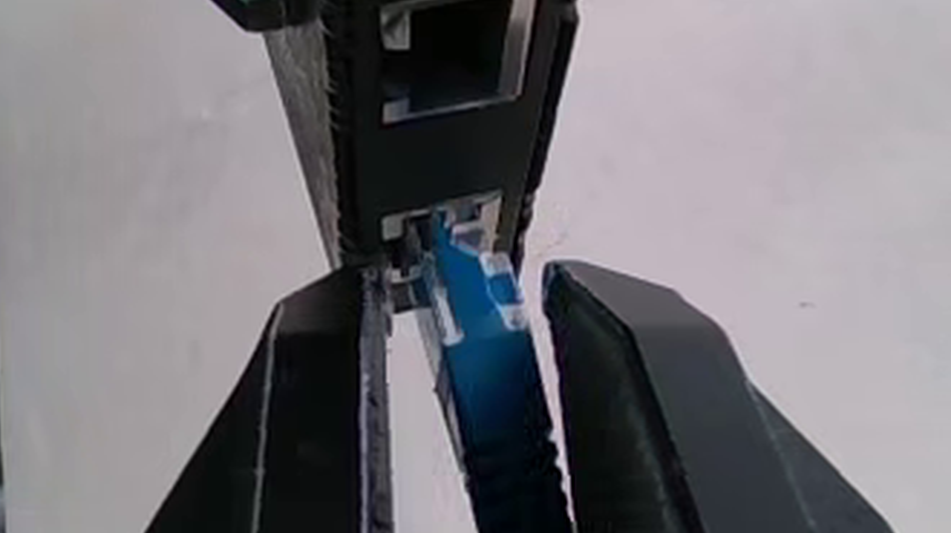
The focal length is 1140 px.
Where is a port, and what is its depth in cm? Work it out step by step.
Position in the image: (453, 50)
Edge pixels: (382, 65), (531, 35)
Span in pixels = √((531 − 382)² + (65 − 35)²) = 152 px
Actual span ≈ 1.1 cm
Distance = focal length × actual span / span in pixels = 1140 × 1.1 / 152 = 8.2 cm
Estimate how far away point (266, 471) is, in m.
0.07
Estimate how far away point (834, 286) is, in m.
0.22
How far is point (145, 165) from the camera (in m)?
0.29
